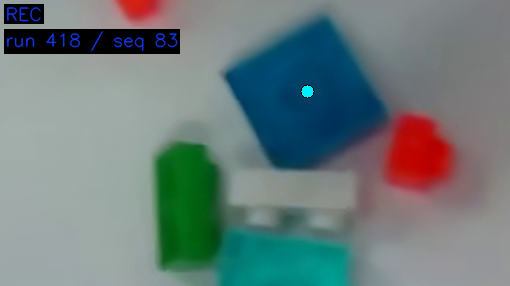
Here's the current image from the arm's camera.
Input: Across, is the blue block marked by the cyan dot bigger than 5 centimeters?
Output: No.
